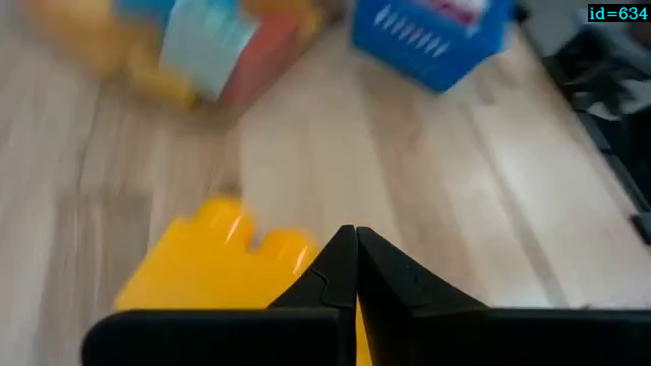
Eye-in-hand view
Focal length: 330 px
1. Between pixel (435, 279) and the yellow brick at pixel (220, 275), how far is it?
Approx. 0.089 meters
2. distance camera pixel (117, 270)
Approx. 0.140 meters
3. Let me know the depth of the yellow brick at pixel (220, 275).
Approx. 0.128 meters
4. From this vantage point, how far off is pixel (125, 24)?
Approx. 0.171 meters
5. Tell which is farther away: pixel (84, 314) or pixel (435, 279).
Pixel (84, 314)
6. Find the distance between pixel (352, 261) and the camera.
Approx. 0.078 meters
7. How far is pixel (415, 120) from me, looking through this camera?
Approx. 0.247 meters
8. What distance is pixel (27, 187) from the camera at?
Approx. 0.145 meters
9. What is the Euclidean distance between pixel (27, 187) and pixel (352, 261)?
Approx. 0.156 meters
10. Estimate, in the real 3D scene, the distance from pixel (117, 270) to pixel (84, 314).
Approx. 0.019 meters
